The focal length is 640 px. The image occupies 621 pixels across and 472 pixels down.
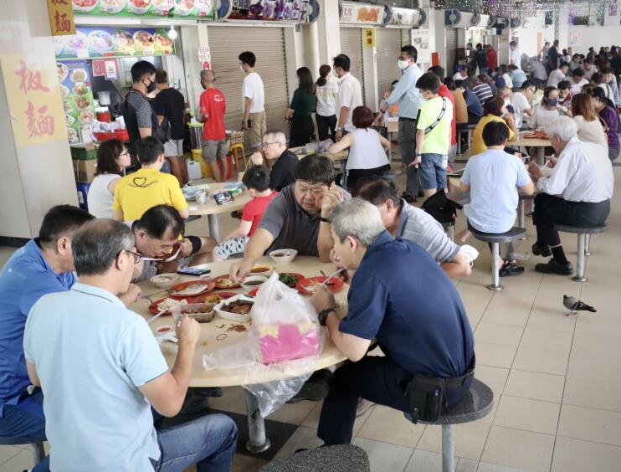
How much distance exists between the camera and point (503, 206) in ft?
15.7

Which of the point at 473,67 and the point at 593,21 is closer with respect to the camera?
the point at 473,67

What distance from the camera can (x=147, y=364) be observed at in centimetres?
190

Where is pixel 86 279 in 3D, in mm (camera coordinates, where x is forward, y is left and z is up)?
(1958, 685, -132)

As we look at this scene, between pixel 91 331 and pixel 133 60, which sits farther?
pixel 133 60

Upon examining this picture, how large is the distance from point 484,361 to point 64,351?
267 centimetres

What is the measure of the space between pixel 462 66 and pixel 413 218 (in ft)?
39.3

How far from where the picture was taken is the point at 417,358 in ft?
8.03

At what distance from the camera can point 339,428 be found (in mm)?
2805

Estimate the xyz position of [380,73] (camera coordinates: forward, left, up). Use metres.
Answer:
(17.09, -1.87, 4.36)

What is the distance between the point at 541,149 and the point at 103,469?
6.85 m

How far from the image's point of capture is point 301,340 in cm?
232

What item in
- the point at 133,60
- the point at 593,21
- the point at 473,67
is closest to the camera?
the point at 133,60

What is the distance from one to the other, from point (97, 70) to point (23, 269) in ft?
22.2

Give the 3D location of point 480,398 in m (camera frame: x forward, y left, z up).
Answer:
(2.61, -0.69, -0.66)

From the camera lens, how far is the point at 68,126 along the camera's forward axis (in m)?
8.16

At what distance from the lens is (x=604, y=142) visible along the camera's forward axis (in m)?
5.80

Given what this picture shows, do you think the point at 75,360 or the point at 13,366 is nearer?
the point at 75,360

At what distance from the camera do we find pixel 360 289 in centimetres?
232

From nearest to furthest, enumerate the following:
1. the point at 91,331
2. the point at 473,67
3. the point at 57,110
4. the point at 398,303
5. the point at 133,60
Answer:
the point at 91,331 → the point at 398,303 → the point at 57,110 → the point at 133,60 → the point at 473,67

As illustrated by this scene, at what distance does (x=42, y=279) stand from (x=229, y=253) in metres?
2.10

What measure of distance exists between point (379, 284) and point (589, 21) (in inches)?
1257

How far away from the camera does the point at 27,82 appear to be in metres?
6.56
